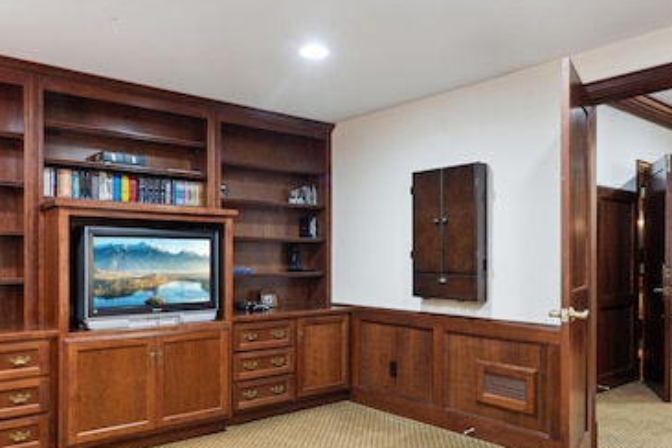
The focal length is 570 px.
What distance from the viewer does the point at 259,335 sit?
4209mm

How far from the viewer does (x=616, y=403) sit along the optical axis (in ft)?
14.9

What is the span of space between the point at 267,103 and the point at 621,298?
3667 mm

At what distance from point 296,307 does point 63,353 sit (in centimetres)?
216

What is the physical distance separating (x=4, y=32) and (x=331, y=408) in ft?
10.9

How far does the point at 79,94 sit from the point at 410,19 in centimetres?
222

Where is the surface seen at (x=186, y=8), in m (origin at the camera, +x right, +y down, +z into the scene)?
(-0.71, -1.02, 2.86)

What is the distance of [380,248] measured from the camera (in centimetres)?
460

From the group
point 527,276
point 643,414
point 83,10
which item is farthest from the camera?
point 643,414

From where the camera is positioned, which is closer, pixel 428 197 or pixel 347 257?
pixel 428 197

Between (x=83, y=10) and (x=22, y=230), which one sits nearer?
(x=83, y=10)

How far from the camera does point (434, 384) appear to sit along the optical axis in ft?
13.2

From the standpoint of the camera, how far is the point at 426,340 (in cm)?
412

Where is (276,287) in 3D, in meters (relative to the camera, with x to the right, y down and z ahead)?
(-0.53, 0.58, 5.07)

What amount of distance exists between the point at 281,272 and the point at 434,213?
4.77 ft

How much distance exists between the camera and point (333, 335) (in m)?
4.61

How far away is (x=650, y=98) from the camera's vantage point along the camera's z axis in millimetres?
4696

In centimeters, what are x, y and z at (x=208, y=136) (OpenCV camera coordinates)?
(-95, -64, 437)

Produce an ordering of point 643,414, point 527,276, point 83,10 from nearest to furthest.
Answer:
point 83,10 < point 527,276 < point 643,414

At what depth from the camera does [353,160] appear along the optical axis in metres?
4.93

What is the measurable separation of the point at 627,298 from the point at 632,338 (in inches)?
16.4

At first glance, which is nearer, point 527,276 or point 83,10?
point 83,10

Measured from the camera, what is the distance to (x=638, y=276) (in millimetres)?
5361
